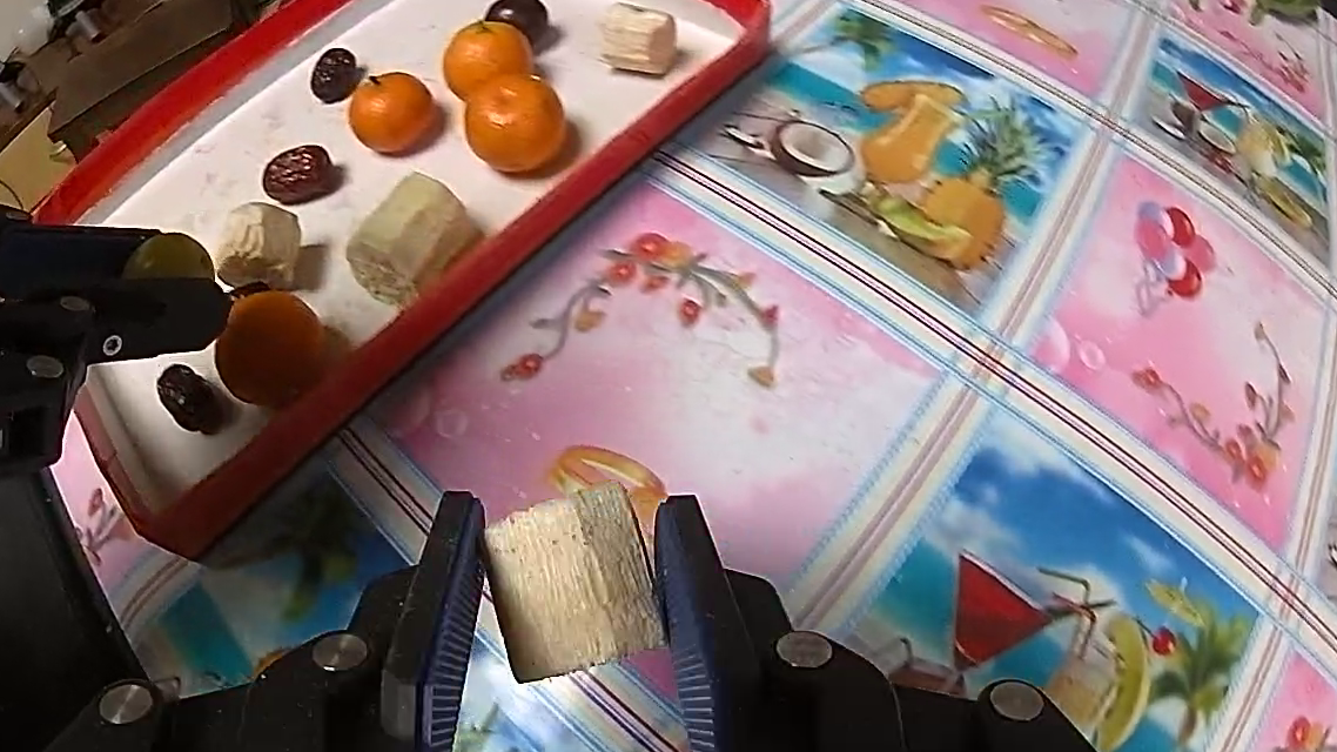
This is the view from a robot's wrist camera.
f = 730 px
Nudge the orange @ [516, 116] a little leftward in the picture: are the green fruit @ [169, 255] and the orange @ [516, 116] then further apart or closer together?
Closer together.
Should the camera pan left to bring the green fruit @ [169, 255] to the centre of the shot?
Yes.
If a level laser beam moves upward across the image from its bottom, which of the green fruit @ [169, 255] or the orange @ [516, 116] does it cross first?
The green fruit.
